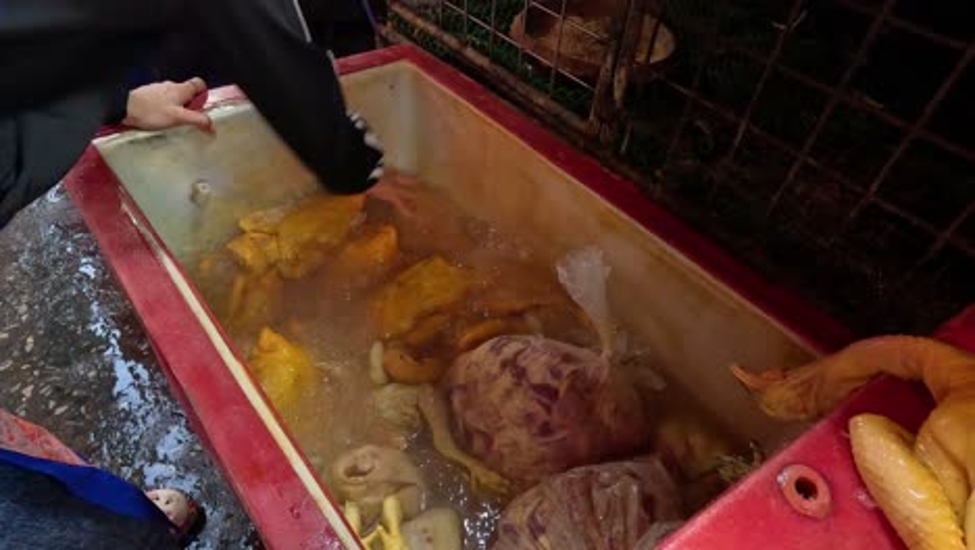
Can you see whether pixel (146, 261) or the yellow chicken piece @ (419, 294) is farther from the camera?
yellow chicken piece @ (419, 294)
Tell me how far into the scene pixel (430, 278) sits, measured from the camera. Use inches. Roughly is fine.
43
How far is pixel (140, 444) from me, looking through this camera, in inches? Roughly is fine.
39
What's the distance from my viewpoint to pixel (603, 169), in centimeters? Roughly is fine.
103
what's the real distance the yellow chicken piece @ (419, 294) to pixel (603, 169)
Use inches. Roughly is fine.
12
